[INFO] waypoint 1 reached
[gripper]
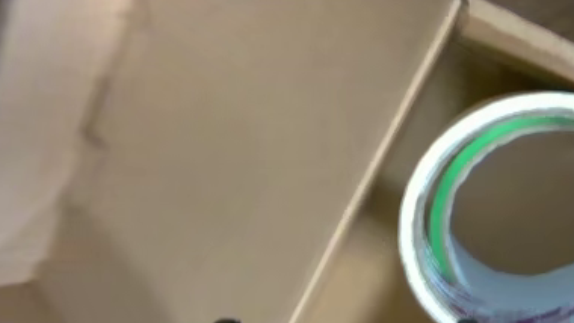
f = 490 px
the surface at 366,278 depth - 9.5 inches.
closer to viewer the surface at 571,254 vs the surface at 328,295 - The surface at 571,254.
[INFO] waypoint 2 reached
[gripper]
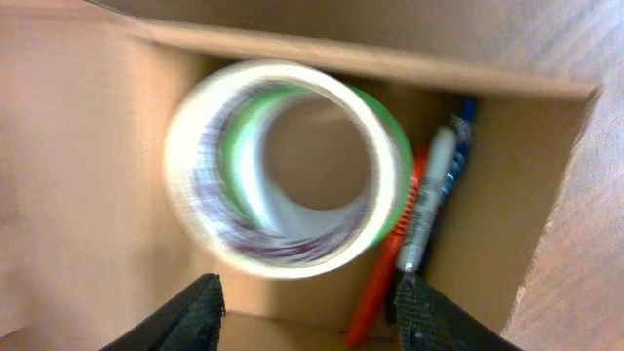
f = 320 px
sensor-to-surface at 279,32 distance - 7.2 inches.
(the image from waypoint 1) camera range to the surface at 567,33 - 7.7 inches.
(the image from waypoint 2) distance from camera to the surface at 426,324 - 2.9 inches.
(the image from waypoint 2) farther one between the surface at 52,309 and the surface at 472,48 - The surface at 52,309.
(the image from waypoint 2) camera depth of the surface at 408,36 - 6.9 inches.
